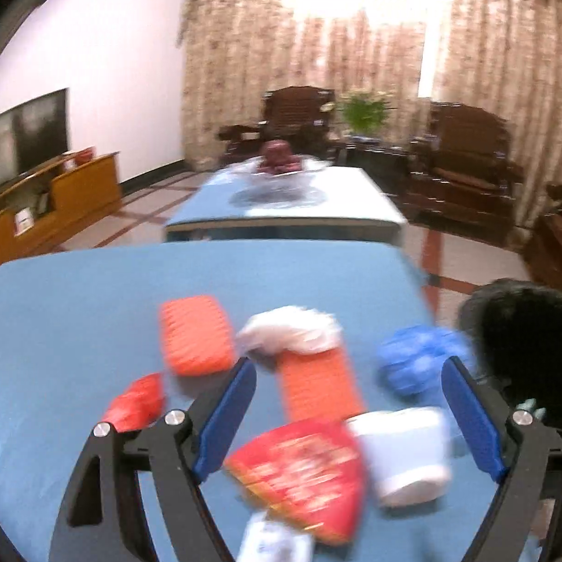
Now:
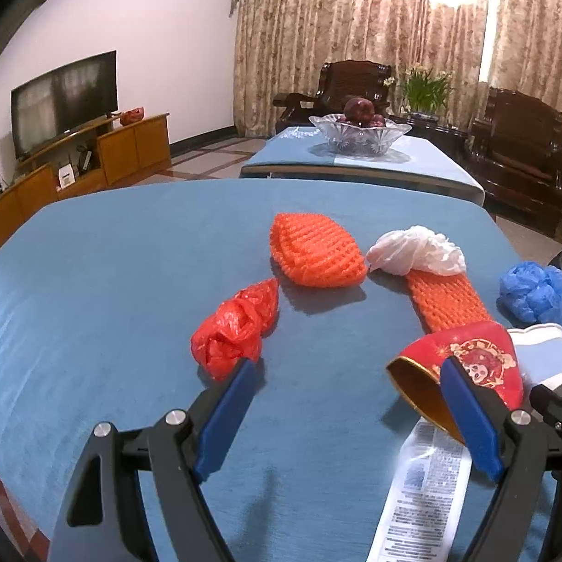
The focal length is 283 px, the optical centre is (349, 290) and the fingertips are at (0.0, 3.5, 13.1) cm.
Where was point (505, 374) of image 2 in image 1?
[338, 469]
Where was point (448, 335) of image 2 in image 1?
[288, 430]
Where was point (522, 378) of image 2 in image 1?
[366, 471]
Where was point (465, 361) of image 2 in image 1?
[299, 456]
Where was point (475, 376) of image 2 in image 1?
[306, 470]
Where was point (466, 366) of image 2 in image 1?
[298, 461]
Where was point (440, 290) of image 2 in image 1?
[308, 369]
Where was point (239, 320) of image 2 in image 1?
[119, 415]
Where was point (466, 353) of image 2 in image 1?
[301, 448]
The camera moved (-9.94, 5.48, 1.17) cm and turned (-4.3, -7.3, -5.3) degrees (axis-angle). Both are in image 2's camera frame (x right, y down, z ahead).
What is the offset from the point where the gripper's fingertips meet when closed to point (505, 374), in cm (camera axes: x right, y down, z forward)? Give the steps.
Same point in image 1: (338, 469)
Lens distortion: too large to triangulate
Depth by eye ≈ 15.9 cm
Right of the camera ≈ 10.2 cm
Down from the camera ≈ 5.5 cm
Offset = (right, down, depth) - fingertips = (10.2, 5.5, 15.9) - (0.0, 3.5, 13.1) = (10.2, 2.0, 2.8) cm
Is that point where the fingertips would close? no
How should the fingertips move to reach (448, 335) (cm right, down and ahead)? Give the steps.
Same point in image 1: (288, 430)
Lens distortion: too large to triangulate
Depth by eye ≈ 18.3 cm
Right of the camera ≈ 6.8 cm
Down from the camera ≈ 3.1 cm
Offset = (right, down, depth) - fingertips = (6.8, 3.1, 18.3) - (0.0, 3.5, 13.1) = (6.8, -0.4, 5.2) cm
Is that point where the fingertips would close? no
